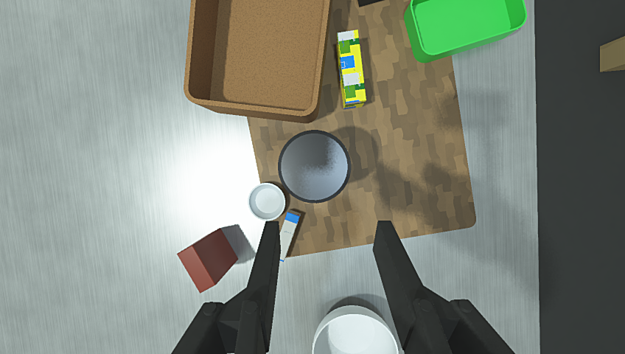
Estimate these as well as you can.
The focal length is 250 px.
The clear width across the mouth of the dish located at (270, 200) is 4.9 cm.
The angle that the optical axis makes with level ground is 85°.
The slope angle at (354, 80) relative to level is 0°.
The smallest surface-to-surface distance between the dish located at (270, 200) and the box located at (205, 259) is 5.6 cm.
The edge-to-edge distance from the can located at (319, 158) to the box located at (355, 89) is 4.8 cm.
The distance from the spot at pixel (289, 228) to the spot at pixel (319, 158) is 13.9 cm.
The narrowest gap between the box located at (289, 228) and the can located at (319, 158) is 3.7 cm.
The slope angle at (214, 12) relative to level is 89°.
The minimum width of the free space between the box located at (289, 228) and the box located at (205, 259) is 5.4 cm.
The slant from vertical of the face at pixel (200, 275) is 90°.
